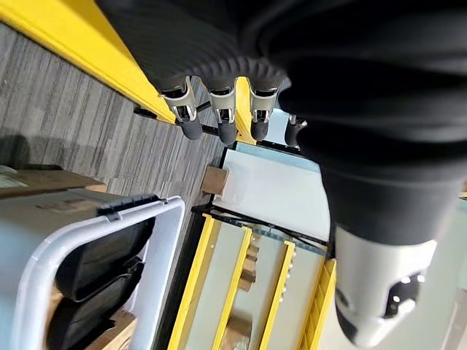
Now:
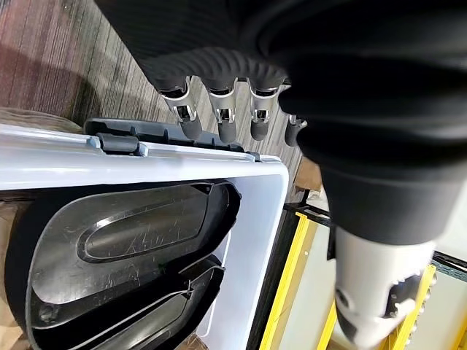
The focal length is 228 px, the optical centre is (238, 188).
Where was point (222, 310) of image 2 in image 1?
[143, 294]
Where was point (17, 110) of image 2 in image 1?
out of view
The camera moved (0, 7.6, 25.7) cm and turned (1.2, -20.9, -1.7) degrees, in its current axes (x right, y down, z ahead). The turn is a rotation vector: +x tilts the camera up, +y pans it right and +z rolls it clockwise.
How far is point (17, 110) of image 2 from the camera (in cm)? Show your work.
Match in image 1: out of view, so can't triangulate
Estimated depth ≈ 38.9 cm
